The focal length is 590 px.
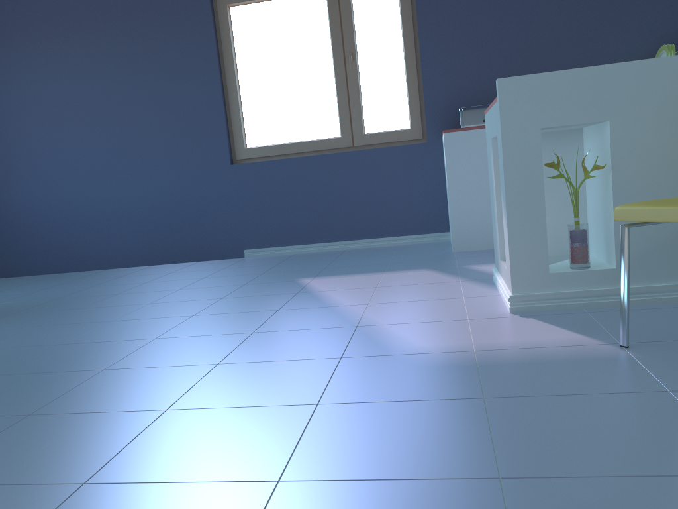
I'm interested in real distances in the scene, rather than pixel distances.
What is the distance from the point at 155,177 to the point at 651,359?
3.87 meters

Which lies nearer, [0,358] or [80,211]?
[0,358]

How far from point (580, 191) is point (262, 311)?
4.54 ft

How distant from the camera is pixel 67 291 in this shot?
3.74 m

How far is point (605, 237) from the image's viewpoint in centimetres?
208

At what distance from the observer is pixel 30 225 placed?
4775mm

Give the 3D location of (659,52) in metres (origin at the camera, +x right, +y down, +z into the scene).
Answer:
(2.05, -1.30, 3.76)

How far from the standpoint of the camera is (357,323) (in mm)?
2140

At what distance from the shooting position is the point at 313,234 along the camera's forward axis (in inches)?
173

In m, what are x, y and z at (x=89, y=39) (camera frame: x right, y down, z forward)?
(-1.90, -1.64, 4.47)

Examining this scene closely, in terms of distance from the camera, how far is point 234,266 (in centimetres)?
407

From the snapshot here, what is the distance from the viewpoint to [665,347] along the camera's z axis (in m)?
1.54

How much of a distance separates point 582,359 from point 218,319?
4.83ft

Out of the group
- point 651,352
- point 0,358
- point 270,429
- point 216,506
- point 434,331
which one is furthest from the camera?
point 0,358

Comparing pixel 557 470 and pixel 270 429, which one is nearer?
pixel 557 470

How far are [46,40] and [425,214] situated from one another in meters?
3.20

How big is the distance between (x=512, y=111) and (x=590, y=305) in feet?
2.33

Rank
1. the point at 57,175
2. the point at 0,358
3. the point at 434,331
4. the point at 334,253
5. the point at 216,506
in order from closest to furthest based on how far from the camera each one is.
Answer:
the point at 216,506
the point at 434,331
the point at 0,358
the point at 334,253
the point at 57,175

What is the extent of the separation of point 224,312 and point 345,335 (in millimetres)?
783

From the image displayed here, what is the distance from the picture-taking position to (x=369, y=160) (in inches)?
167

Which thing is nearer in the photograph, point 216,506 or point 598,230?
point 216,506

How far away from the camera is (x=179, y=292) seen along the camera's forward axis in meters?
3.23

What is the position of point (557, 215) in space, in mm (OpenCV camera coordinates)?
(867, -157, 2333)
